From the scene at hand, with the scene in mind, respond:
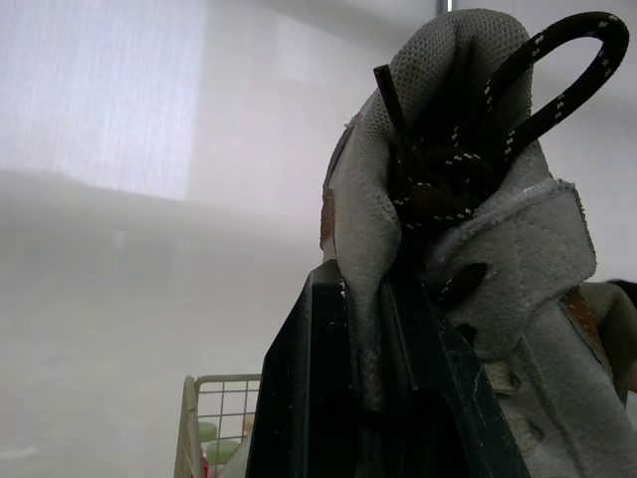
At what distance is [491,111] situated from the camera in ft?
0.265

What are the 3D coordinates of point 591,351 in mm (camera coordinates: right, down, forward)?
(53, 22, 77)

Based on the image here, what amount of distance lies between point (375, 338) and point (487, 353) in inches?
1.03

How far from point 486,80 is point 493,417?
0.064 m

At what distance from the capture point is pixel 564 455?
80mm

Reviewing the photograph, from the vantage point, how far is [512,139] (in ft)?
0.261

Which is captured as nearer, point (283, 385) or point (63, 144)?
point (283, 385)

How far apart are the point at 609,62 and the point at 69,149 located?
2.508 ft

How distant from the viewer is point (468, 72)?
0.265 feet

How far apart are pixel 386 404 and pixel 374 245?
1.10 inches

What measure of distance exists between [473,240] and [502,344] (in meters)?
0.022

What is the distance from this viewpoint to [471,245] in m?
0.078

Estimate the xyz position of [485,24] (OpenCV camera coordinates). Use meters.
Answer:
(0.032, -0.042, 0.077)

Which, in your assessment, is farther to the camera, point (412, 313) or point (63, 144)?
point (63, 144)

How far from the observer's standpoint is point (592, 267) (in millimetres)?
75

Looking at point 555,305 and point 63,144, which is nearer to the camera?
point 555,305

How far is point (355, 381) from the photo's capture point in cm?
6.4

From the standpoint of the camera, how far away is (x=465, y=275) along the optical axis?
0.258 ft

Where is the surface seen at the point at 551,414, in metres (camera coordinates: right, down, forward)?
(0.048, 0.036, 0.081)

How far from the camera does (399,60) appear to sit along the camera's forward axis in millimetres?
76
